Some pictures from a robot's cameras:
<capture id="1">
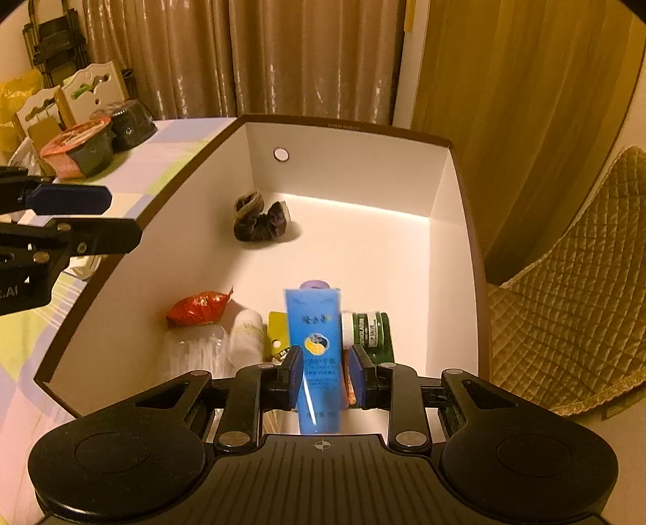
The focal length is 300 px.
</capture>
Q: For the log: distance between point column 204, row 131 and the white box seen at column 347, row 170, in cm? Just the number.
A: 38
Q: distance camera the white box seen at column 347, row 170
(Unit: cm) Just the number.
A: 34
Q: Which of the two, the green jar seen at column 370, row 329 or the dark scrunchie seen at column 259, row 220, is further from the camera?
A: dark scrunchie
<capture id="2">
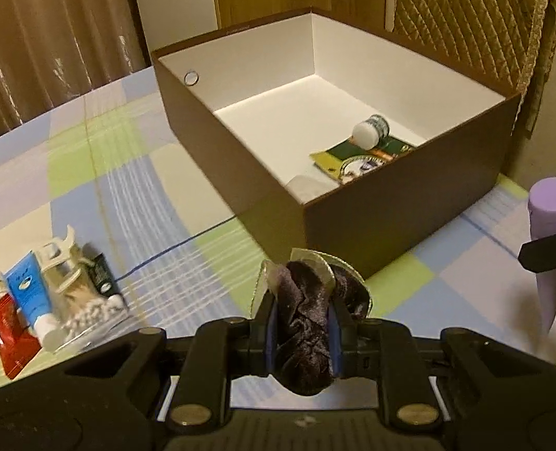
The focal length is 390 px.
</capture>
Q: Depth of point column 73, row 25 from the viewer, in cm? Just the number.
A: 119
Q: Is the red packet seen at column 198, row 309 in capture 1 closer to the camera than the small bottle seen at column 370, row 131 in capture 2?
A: Yes
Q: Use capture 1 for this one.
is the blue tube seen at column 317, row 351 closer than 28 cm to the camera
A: Yes
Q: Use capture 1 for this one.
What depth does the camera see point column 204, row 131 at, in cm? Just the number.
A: 54
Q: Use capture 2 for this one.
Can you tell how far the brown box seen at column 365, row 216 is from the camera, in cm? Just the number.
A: 25
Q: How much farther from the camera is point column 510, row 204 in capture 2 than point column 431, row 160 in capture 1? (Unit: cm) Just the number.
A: 5
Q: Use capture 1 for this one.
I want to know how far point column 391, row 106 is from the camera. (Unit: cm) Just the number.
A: 121
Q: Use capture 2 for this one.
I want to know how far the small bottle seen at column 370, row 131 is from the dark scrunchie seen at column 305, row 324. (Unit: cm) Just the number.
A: 32
